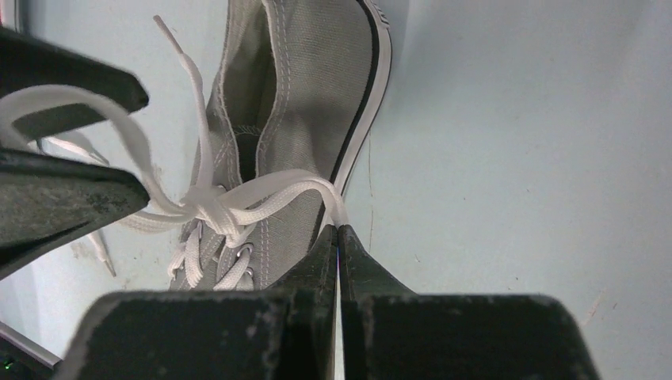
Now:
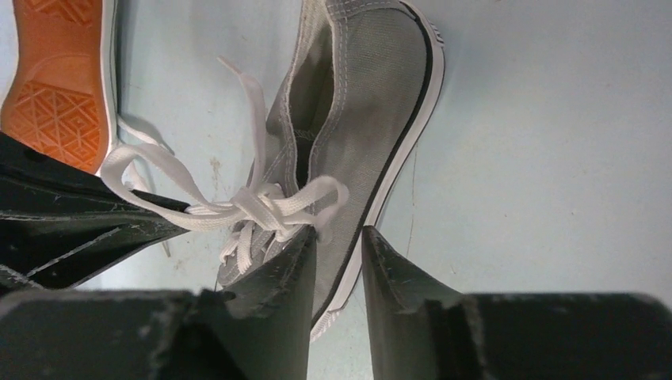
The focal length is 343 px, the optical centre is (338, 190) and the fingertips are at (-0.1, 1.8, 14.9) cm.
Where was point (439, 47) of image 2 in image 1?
[384, 28]
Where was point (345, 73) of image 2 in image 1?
[287, 59]
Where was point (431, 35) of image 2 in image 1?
[375, 15]
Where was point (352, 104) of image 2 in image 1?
[297, 93]
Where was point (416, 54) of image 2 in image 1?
[361, 35]
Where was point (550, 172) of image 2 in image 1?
[504, 150]
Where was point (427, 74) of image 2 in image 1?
[374, 57]
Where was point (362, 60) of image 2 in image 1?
[304, 44]
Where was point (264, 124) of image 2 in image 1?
[205, 114]
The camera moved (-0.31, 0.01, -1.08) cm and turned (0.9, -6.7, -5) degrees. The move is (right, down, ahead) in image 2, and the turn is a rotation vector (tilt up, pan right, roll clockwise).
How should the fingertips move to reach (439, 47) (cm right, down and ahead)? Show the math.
Match in image 1: (384, 28)
Lens distortion: small
Corrected for the turn = (384, 28) rotated by (-0.9, 6.7, 5) degrees = (439, 37)
Shift in y = 37 - 47 = -10 px
Pixels from centre = 37 - 190 = -153 px
Depth = (focal length * move down - pixels from centre * move ahead) / shift = (343 * 0.01 - (-153) * (-1.08)) / (-10) = (3.43 - 165.24) / (-10) = -161.81 / (-10) = 16.2 cm
Right of the camera = (x - centre x) * depth / focal length = (439 - 338) * 16.2 / 343 = 4.8 cm
Down from the camera = (y - centre y) * depth / focal length = (47 - 190) * 16.2 / 343 = -6.8 cm
Offset = (right, down, depth) - fingertips = (4.8, -6.8, 16.2) - (-0.1, 1.8, 14.9) = (4.9, -8.6, 1.3) cm
Between the fingers? no
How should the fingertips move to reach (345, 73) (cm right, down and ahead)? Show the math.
Match in image 1: (287, 59)
Lens distortion: small
Corrected for the turn = (287, 59) rotated by (-0.9, 6.7, 5) degrees = (339, 64)
Shift in y = 64 - 73 = -9 px, too small to triangulate
Estimated depth ≈ 14.8 cm
Right of the camera = (x - centre x) * depth / focal length = (345 - 338) * 14.8 / 343 = 0.3 cm
Down from the camera = (y - centre y) * depth / focal length = (73 - 190) * 14.8 / 343 = -5.0 cm
Offset = (right, down, depth) - fingertips = (0.3, -5.0, 14.8) - (-0.1, 1.8, 14.9) = (0.4, -6.8, -0.1) cm
Between the fingers? no
